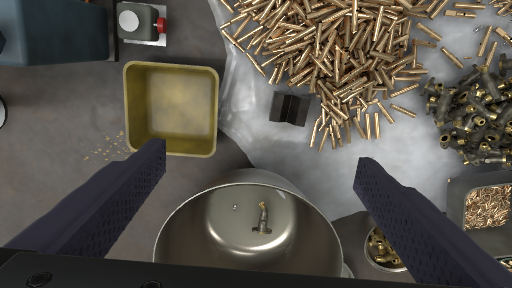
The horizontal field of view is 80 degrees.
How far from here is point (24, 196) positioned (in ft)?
1.53

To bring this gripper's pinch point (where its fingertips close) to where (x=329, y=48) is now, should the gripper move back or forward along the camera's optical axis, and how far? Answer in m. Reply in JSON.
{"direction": "forward", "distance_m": 0.154}

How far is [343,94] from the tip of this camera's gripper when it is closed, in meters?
0.22

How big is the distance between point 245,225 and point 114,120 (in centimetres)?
24.9

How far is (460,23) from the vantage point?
39.0 centimetres

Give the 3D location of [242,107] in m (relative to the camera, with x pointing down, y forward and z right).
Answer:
(-0.051, 0.424, -0.019)

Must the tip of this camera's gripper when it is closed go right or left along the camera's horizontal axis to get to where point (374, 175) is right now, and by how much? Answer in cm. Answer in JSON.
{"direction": "right", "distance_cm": 6.5}

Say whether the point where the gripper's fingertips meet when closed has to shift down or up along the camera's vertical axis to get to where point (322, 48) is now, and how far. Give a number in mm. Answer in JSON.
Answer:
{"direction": "up", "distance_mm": 130}

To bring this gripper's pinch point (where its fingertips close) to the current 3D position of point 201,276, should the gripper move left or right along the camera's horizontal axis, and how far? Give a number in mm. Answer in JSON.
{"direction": "left", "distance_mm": 17}

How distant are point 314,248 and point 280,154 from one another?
0.14 meters

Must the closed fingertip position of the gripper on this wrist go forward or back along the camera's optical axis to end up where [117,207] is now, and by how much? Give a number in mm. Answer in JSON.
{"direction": "back", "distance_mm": 75}

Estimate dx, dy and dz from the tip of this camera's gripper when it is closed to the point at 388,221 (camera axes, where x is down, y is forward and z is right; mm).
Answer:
(26, -51, 64)

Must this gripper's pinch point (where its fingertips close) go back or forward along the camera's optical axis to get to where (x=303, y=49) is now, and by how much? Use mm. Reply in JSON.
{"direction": "forward", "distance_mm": 175}

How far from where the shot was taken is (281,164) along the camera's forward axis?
450mm

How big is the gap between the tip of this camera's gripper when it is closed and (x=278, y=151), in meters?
0.24

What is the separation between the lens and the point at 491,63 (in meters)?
0.41

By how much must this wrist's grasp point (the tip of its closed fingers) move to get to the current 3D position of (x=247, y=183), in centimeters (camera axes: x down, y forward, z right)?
(2.8, 11.3, -1.3)

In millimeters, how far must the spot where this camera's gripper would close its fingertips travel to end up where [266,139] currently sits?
232

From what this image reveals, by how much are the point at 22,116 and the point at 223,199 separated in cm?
30.7

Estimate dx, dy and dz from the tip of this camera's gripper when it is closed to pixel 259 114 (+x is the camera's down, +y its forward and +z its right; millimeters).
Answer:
(-55, 219, 1)
